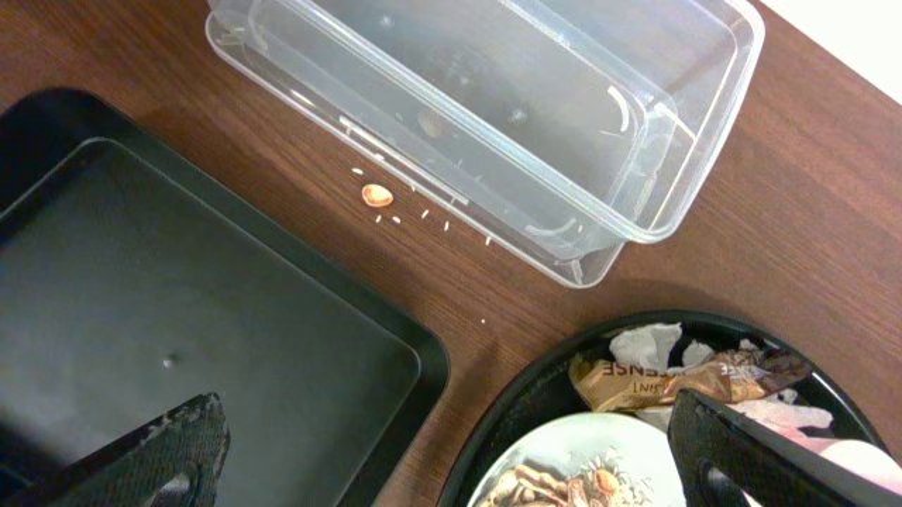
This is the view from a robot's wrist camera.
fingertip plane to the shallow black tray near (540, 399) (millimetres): 157
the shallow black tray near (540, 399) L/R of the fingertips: right
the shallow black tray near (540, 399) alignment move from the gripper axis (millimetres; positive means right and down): [58, 145]
